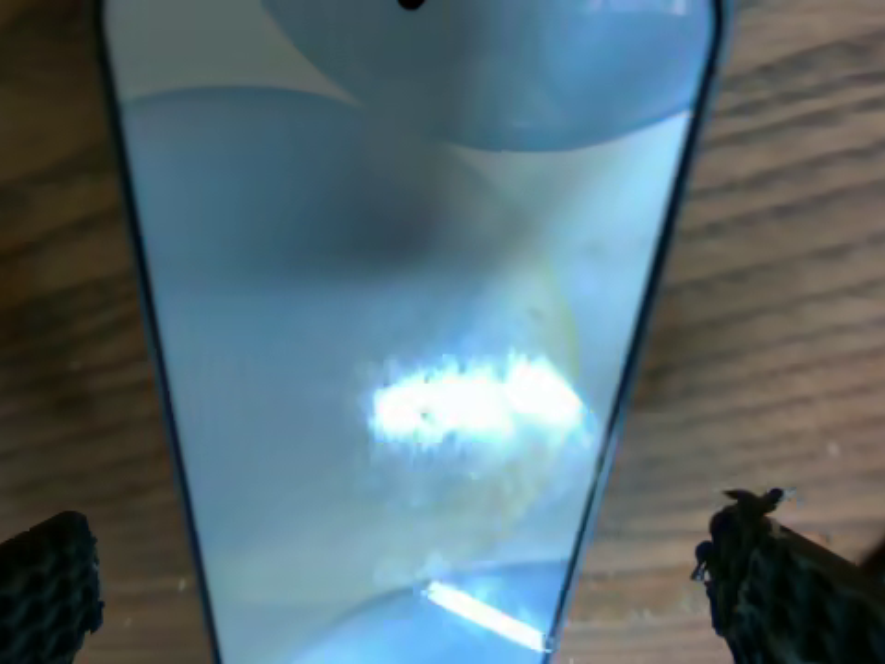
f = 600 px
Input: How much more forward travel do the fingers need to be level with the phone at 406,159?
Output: 0.008 meters
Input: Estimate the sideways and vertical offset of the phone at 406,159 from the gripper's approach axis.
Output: right: 0.004 meters, then up: 0.058 meters
